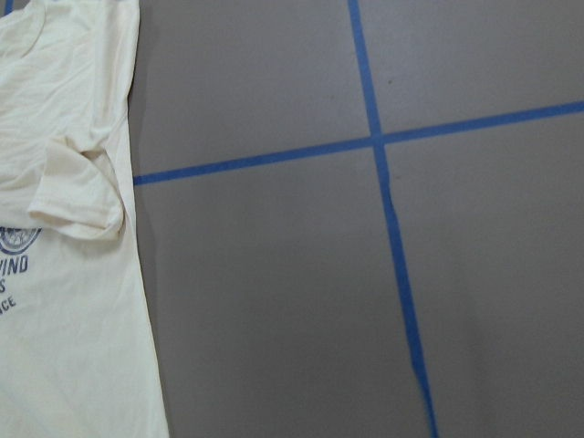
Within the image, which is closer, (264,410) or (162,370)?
(264,410)

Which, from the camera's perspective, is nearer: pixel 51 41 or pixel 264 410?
pixel 264 410

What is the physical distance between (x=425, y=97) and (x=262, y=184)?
166mm

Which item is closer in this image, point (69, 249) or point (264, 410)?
point (264, 410)

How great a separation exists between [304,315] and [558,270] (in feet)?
0.65

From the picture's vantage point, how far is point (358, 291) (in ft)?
1.12

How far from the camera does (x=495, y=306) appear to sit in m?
0.32

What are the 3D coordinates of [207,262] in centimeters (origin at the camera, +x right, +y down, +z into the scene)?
(-7.5, 3.9, 36.9)

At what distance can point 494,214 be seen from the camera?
0.34 m

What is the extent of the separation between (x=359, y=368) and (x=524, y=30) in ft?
1.09

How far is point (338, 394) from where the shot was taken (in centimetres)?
32.1

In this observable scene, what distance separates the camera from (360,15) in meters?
0.41

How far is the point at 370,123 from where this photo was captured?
0.38 metres

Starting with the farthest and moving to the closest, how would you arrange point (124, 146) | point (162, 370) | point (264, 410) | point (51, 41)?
point (51, 41) → point (124, 146) → point (162, 370) → point (264, 410)

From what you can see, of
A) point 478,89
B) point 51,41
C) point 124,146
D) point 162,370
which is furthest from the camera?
point 51,41

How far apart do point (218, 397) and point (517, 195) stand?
0.29 metres

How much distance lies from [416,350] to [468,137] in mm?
184

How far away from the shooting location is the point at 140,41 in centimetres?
45.3

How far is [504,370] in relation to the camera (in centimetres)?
30.7

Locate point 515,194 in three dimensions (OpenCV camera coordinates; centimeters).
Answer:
(18.0, -1.8, 34.1)

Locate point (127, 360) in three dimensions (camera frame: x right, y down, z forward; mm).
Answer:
(-139, 121, 355)

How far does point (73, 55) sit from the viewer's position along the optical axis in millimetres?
462

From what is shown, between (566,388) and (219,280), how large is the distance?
273 millimetres
